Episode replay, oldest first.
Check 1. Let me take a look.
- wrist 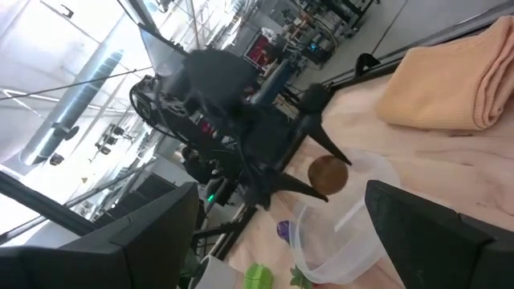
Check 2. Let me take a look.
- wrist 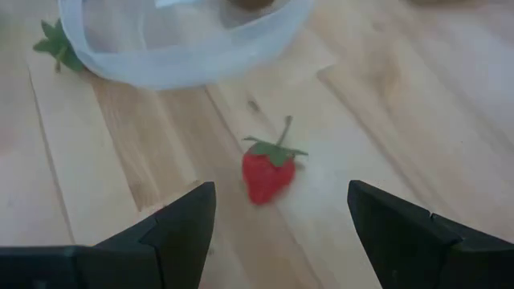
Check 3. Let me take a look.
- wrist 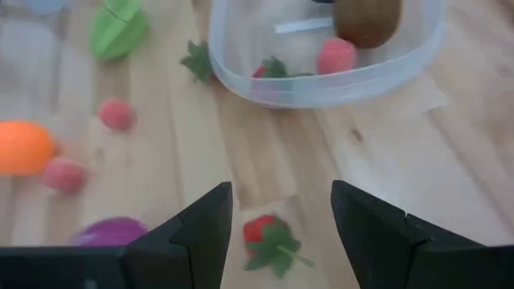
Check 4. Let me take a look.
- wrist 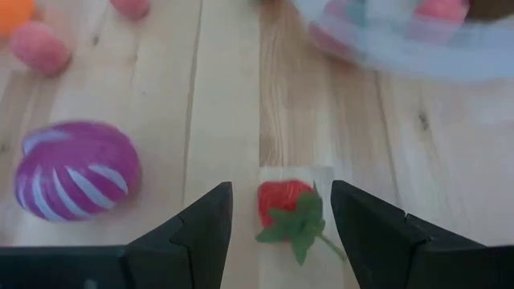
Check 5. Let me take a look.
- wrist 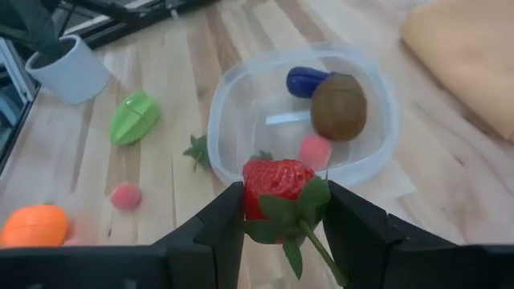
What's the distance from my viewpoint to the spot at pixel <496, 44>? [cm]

Close to 25.2 centimeters.

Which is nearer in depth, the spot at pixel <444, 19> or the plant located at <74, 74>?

The spot at pixel <444, 19> sits closer.

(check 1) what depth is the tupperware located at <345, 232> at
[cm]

36.3 centimeters or so.

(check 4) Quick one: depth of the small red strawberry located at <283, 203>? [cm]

Depth: 11.5 centimeters.

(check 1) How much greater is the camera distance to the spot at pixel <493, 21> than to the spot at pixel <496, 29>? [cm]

My estimate is 5.8 centimeters.

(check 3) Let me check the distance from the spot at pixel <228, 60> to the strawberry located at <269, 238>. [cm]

15.4 centimeters or so.

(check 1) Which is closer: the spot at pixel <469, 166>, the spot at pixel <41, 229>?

The spot at pixel <469, 166>.

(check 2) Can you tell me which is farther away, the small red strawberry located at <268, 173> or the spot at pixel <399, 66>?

The spot at pixel <399, 66>.

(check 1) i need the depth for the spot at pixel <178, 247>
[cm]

Estimated at 8.5 centimeters.

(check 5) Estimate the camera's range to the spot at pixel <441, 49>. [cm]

The spot at pixel <441, 49> sits about 27.2 centimeters away.

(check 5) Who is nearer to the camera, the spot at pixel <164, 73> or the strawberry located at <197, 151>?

Should be the strawberry located at <197, 151>.

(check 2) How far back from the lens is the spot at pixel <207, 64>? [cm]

About 15.4 centimeters from the camera.

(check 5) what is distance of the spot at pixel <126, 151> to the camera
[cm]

It's roughly 34.4 centimeters from the lens.

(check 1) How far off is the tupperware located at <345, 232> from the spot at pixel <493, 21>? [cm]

They're about 34.0 centimeters apart.

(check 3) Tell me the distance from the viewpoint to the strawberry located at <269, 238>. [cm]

Depth: 15.2 centimeters.

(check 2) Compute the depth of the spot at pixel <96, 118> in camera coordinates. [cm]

Roughly 19.7 centimeters.

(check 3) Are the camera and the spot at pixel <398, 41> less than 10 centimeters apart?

No

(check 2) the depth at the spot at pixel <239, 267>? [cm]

It's roughly 15.3 centimeters from the lens.

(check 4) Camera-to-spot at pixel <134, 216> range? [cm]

Close to 14.8 centimeters.

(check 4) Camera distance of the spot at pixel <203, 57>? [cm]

Maybe 18.3 centimeters.

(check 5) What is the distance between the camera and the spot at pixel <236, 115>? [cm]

About 31.6 centimeters.

